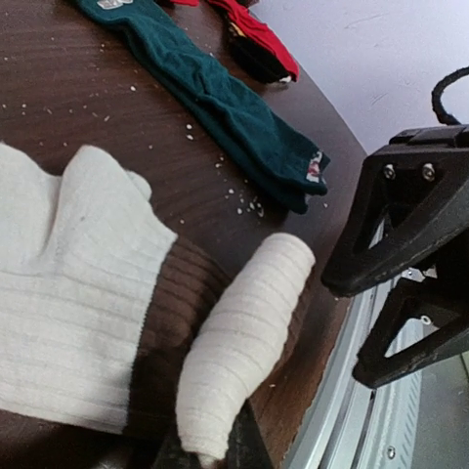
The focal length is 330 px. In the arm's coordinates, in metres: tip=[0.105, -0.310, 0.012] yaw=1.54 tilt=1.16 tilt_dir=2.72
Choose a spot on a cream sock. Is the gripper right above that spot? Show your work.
Cream sock: pixel (236, 349)
Where the gripper would land: (179, 414)
Gap right in the image ≈ -0.007 m (measured in the arm's xy plane; from this camera angle, the point appears right of the landing spot)
Gap up in the image ≈ 0.017 m
Image right, in the arm's axes = (cos(yaw), sin(yaw)) = (cos(1.54), sin(1.54)) = (0.031, 1.000)
Image up, in the arm's axes = (-sin(yaw), cos(yaw)) = (-1.000, 0.031)
Move = gap right · image right + gap up · image up = -0.007 · (0.031, 1.000) + 0.017 · (-1.000, 0.031) = (-0.017, -0.006) m
New position = tip + move = (0.105, -0.310) + (-0.017, -0.006) = (0.088, -0.316) m
Length of the move = √((-0.017)² + (-0.006)²) = 0.018 m
Lined up (within 0.02 m)? 0.018 < 0.02, so yes
